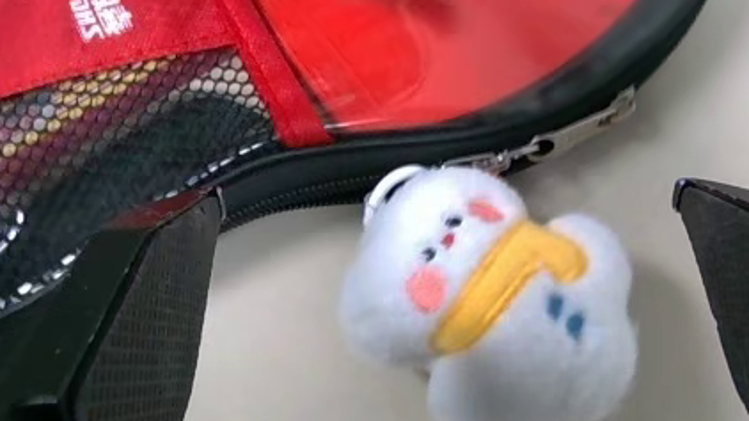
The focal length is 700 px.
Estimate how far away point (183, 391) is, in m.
0.084
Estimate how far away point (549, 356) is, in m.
0.135
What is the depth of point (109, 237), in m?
0.078
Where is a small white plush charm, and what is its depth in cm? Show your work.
Location: (499, 301)
Edge pixels: (350, 269), (637, 351)
Span in pixels = √((637 − 350)² + (351 − 269)²) = 298 px
Real span ≈ 6.1 cm
Distance from the camera = focal length × real span ÷ span in pixels = 700 × 6.1 ÷ 298 = 14.3 cm
